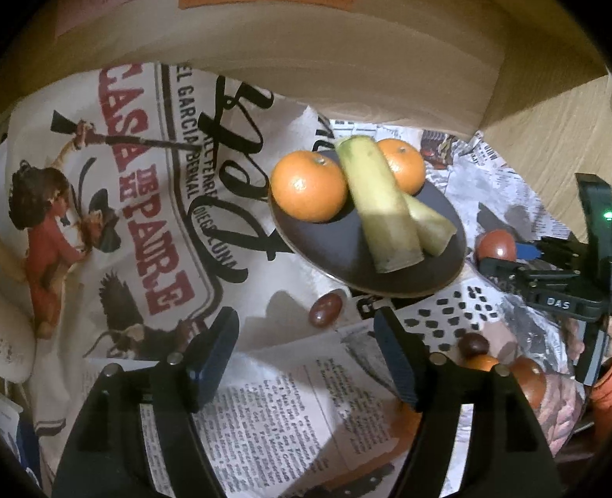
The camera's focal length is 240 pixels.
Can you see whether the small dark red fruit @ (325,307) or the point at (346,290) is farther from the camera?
The point at (346,290).
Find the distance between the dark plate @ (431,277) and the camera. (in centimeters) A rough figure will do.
I'd estimate 17 cm.
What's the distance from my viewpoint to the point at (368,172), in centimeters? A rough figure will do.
Maybe 16 cm.
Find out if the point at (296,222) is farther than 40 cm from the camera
nope
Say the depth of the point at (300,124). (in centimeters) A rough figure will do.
Estimated at 26 cm.
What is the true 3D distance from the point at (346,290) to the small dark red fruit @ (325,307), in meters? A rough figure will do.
Just about 0.03 m.
